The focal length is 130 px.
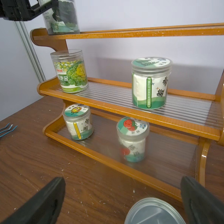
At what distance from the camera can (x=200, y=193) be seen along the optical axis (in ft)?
0.232

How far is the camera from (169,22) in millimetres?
388

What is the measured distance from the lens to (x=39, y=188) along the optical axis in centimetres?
32.2

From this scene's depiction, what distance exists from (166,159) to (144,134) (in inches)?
4.35

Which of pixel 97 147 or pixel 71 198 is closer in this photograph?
pixel 71 198

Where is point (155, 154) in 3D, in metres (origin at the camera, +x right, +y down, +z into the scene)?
(0.126, 0.115, 0.356)

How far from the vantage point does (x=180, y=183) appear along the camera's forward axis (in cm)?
28.7

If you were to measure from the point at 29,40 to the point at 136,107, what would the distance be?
720 millimetres

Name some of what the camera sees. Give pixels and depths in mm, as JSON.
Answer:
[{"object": "shelf", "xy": [126, 170], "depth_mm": 310}, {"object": "silver-lidded tin", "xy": [154, 211], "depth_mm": 156}]

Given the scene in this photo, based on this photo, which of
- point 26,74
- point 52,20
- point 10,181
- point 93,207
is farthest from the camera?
point 26,74

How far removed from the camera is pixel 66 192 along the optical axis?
0.315 meters

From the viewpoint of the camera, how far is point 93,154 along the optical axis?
0.361 meters

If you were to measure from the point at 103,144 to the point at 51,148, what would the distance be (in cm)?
17.7

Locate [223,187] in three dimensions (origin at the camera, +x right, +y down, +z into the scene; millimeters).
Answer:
(254, 160, 273)

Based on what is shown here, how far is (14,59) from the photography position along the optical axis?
2.182 feet

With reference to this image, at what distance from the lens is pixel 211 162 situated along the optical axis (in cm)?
32.4

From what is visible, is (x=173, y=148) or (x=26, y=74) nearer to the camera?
(x=173, y=148)

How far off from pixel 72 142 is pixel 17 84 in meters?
0.527
